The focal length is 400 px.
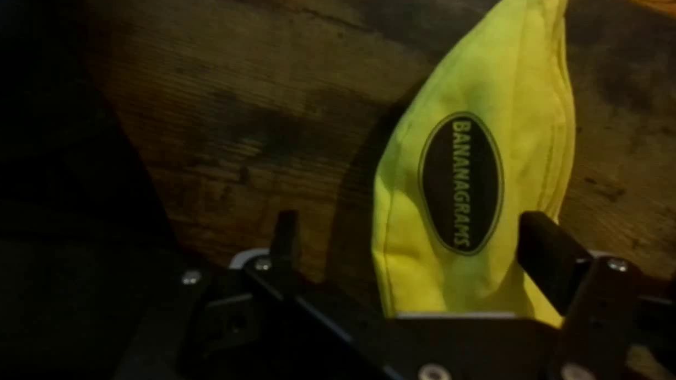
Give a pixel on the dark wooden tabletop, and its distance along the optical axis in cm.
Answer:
(255, 131), 18.6 cm

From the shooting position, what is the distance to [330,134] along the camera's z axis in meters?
0.189

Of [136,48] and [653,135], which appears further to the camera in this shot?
[653,135]

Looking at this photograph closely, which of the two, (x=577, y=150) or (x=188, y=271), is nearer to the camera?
(x=188, y=271)

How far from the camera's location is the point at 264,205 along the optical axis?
19.1 centimetres

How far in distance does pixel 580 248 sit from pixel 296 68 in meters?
0.132

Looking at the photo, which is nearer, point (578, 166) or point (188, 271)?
point (188, 271)

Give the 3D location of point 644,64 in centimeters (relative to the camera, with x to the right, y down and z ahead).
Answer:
(14.7, -6.0, 19.6)

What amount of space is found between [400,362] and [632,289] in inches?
2.62

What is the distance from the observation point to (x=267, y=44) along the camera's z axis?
0.181m

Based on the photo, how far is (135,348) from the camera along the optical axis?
0.081 m

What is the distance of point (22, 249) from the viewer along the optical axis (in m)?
0.097

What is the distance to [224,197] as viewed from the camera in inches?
7.43

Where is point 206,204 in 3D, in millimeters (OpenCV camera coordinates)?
(-62, 7, 189)

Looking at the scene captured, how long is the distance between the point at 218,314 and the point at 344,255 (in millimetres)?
101

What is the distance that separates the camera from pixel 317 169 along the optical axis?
190 mm

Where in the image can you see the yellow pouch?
(470, 159)

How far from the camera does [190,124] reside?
0.600 ft

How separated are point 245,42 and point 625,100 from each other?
0.599 ft
